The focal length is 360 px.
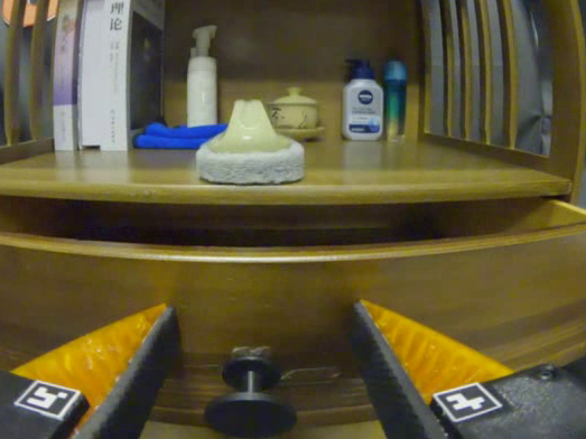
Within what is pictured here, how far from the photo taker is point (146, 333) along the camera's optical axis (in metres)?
0.124

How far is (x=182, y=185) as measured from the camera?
0.221m

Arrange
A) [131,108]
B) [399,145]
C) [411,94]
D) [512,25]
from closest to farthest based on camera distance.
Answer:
[512,25] → [131,108] → [399,145] → [411,94]

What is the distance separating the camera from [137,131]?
16.14 inches

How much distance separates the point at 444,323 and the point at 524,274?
5.3 cm

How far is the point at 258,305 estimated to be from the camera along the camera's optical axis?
0.151 meters

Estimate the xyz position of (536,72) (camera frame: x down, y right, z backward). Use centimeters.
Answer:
(-41.3, 66.2, -71.7)

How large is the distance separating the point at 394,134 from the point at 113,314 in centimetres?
51.8

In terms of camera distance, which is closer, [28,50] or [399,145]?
[28,50]

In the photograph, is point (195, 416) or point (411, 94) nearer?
point (195, 416)

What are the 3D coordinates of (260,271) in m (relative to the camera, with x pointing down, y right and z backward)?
(0.025, -0.013, -0.146)

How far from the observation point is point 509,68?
297 millimetres

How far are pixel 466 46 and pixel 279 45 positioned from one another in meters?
0.289

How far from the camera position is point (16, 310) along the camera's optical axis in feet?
0.470

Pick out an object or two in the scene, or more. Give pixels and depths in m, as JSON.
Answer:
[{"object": "blue cloth", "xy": [175, 134], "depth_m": 0.402}, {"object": "drawer", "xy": [262, 292], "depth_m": 0.149}, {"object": "countertop", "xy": [262, 184], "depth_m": 0.227}]

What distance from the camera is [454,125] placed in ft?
1.481

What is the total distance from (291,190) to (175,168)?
4.42 inches

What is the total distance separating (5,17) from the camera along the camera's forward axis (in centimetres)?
62.0
